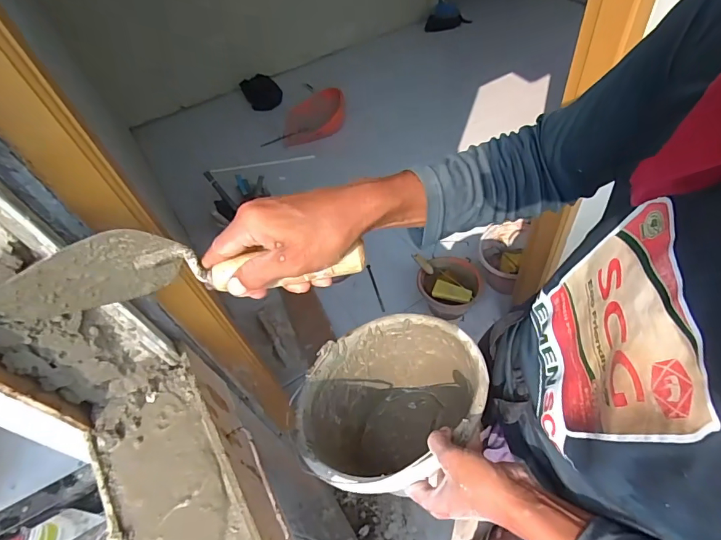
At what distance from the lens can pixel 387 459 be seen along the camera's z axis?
62.3 cm

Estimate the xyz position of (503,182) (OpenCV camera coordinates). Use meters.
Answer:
(0.137, -0.083, 0.393)

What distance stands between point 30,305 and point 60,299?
0.065ft

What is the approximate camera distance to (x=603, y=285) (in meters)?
0.28

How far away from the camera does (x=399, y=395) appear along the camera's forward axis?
0.70 m

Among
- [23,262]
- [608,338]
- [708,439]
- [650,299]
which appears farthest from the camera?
[23,262]

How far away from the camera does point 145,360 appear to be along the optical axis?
1.694 ft

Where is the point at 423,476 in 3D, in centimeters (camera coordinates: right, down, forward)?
(7.2, 22.8, 46.8)

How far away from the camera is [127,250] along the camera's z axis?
383 millimetres

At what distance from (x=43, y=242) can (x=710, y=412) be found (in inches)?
17.99

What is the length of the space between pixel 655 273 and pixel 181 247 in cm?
36.6

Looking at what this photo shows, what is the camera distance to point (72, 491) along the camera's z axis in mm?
759

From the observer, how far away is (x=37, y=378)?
44.5 cm

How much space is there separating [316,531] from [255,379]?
0.75 meters

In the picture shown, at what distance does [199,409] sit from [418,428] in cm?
31.8

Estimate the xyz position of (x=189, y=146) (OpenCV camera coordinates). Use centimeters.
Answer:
(-86.2, -64.1, 232.5)

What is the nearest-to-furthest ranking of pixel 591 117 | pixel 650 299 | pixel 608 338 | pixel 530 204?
pixel 650 299, pixel 608 338, pixel 591 117, pixel 530 204

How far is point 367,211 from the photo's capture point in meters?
0.35

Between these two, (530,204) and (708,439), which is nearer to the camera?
(708,439)

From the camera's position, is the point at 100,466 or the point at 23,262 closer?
the point at 23,262

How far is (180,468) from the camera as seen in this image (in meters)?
0.45

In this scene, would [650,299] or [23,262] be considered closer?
[650,299]

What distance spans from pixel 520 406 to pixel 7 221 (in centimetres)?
48.6
